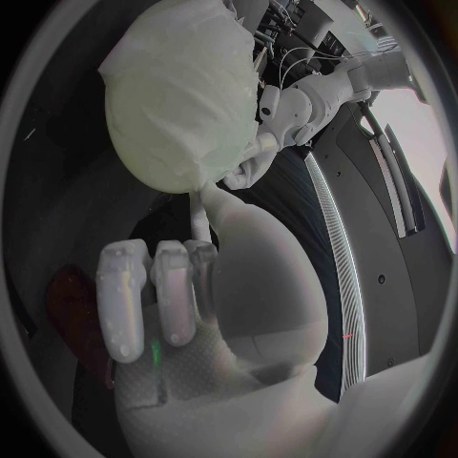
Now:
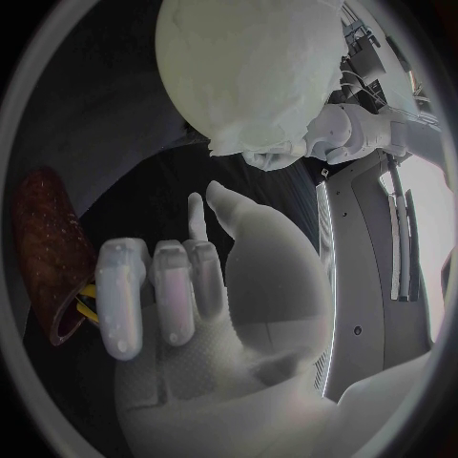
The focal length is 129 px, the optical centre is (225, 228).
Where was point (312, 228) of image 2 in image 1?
[312, 202]
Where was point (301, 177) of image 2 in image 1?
[289, 160]
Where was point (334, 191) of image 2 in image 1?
[322, 156]
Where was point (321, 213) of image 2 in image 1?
[316, 184]
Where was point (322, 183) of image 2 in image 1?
[309, 154]
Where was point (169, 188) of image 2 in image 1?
[168, 228]
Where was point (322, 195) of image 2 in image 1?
[313, 165]
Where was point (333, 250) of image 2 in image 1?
[337, 214]
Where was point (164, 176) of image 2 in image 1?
[160, 219]
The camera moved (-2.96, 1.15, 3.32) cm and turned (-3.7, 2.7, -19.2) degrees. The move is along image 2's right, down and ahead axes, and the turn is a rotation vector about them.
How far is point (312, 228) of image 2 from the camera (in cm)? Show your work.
Same point in image 1: (312, 202)
Lens distortion: too large to triangulate
Estimated depth ≈ 149.4 cm
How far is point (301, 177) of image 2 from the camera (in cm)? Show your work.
Same point in image 1: (289, 160)
Lens distortion: too large to triangulate
Estimated depth ≈ 165.2 cm
